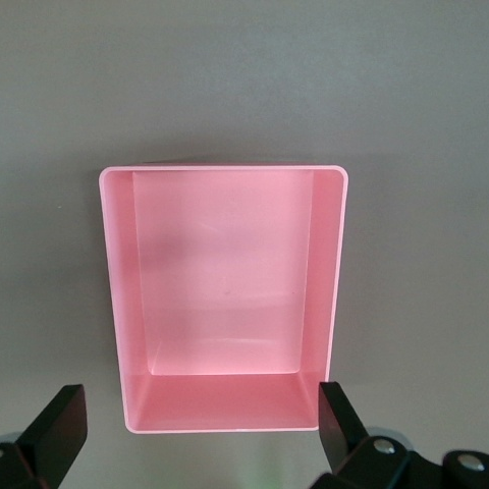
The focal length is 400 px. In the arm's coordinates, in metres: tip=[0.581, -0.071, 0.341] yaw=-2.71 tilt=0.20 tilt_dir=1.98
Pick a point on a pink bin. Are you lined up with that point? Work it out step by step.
Pink bin: at (224, 252)
Going straight down, the gripper lands at: (217, 209)
Gap right in the picture ≈ 0.007 m
Gap up in the picture ≈ -0.056 m
Picture right, in the arm's axes = (cos(yaw), sin(yaw)) = (cos(-2.71), sin(-2.71)) = (-0.908, -0.418)
Picture up, in the arm's axes = (-sin(yaw), cos(yaw)) = (0.418, -0.908)
Move = gap right × picture right + gap up × picture up = 0.007 × (-0.908, -0.418) + (-0.056) × (0.418, -0.908) = (-0.030, 0.048) m
New position = tip + move = (0.581, -0.071) + (-0.030, 0.048) = (0.551, -0.023) m
Distance to move = √((-0.030)² + 0.048²) = 0.057 m
Lined up (within 0.02 m)? 0.057 ≥ 0.02, so no
